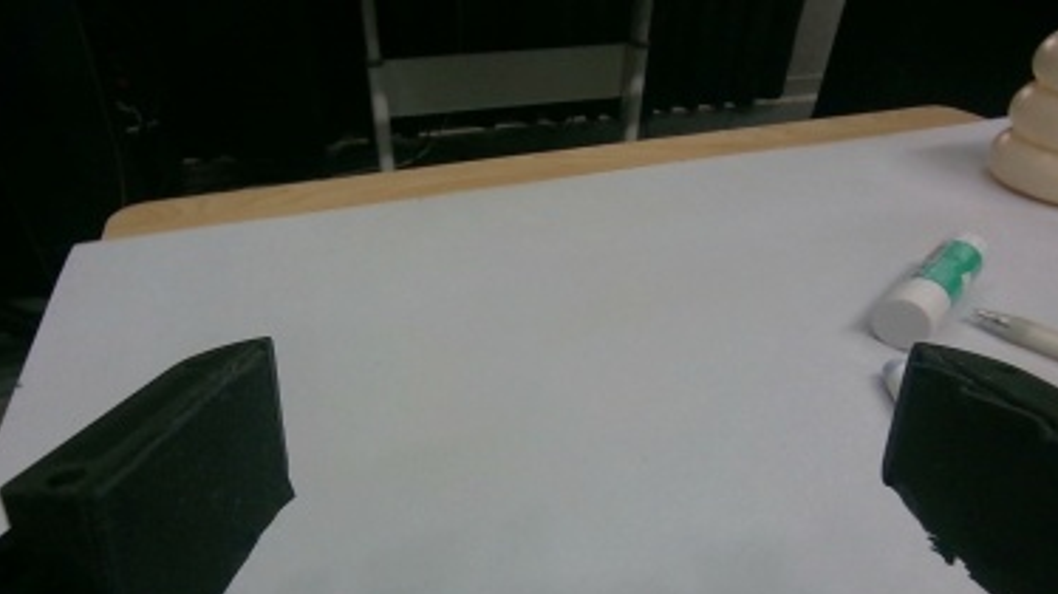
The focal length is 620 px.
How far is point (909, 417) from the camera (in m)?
0.086
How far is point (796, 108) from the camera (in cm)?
251.7
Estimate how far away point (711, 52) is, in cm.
233.2
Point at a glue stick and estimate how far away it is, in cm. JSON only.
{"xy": [912, 309], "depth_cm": 27.4}
